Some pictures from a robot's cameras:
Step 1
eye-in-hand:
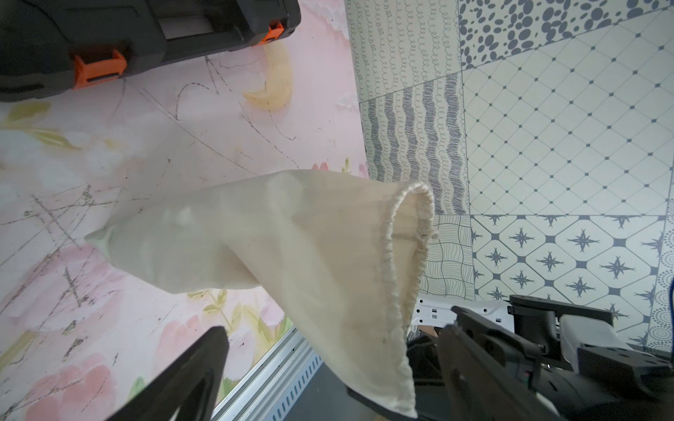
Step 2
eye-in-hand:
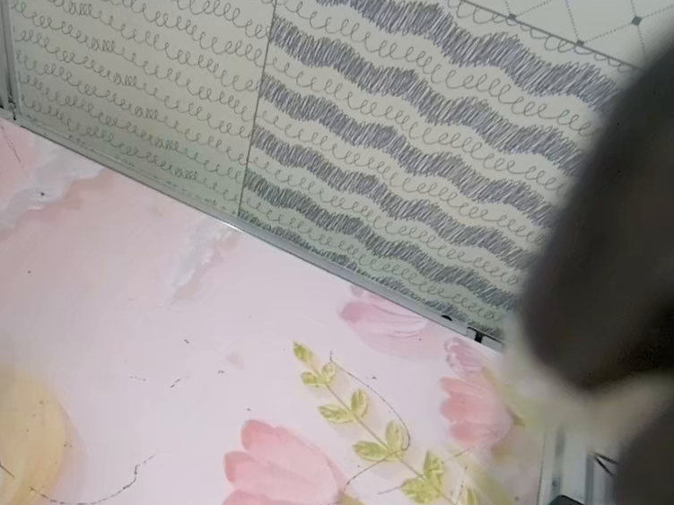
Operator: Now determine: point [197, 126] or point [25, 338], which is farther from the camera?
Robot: point [197, 126]
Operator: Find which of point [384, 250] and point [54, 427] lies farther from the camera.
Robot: point [384, 250]
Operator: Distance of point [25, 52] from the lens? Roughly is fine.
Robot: around 74 centimeters
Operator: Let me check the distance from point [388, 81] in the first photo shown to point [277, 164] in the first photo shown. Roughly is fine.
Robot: around 47 centimeters
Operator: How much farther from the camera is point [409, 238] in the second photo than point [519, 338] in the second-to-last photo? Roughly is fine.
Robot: 57 centimeters
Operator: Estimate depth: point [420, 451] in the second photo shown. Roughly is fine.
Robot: around 54 centimeters
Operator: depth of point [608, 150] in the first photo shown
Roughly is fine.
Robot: around 49 centimeters
